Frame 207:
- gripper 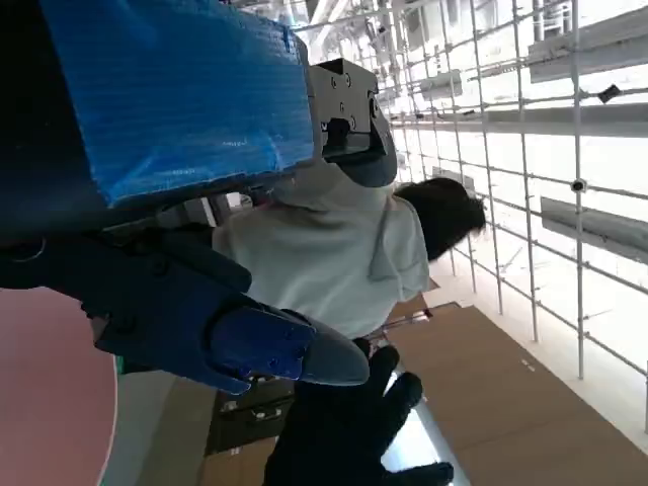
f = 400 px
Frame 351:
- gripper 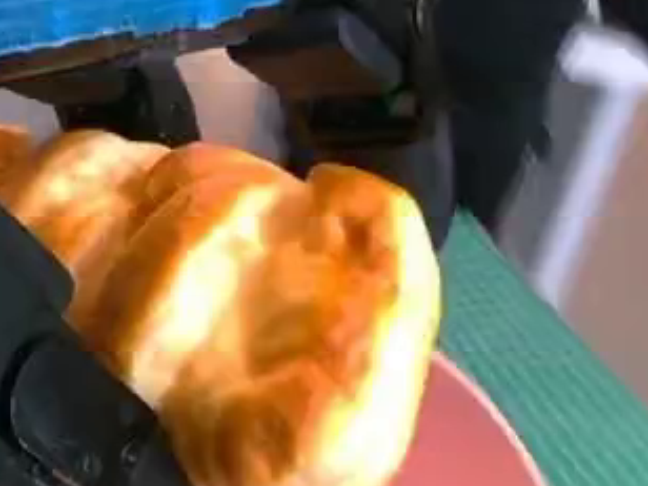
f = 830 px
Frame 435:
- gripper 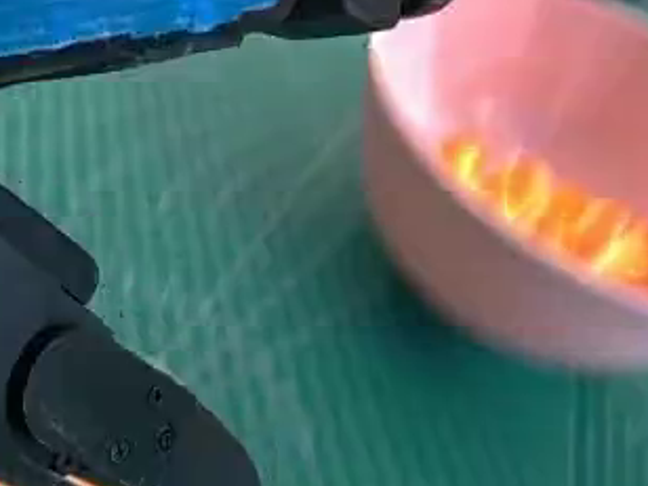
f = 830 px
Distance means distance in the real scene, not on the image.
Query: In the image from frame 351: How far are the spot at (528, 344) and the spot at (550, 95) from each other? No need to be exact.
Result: 0.5 m.
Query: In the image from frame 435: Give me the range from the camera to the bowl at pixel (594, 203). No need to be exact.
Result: 0.3 m.
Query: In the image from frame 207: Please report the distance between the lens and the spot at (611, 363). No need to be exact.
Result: 3.3 m.
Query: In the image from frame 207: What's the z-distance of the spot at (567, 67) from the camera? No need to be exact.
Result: 2.9 m.
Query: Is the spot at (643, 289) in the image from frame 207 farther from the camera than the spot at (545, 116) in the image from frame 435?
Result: Yes.
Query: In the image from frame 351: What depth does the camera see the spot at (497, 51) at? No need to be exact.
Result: 0.8 m.
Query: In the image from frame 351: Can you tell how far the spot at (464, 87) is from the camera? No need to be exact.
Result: 0.8 m.
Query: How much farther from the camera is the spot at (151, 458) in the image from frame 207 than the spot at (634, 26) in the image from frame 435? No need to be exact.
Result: 1.7 m.
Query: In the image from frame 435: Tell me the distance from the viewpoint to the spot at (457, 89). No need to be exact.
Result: 0.4 m.
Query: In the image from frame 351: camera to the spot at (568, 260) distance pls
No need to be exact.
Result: 1.4 m.
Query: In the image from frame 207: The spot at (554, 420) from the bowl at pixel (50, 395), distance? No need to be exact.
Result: 3.3 m.
